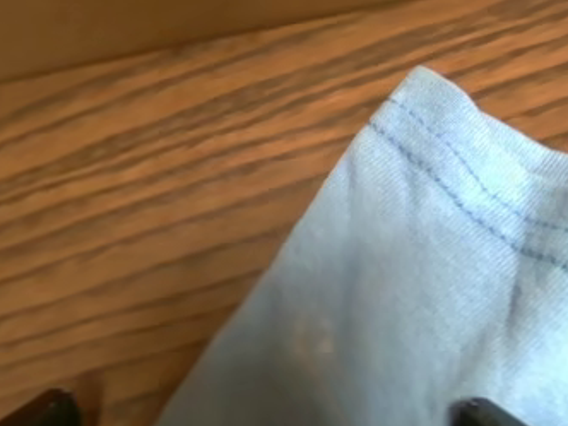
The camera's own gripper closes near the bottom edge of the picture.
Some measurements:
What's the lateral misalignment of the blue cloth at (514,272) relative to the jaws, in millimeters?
49 millimeters to the right.
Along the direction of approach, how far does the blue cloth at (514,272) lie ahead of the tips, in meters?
Around 0.02 meters forward.
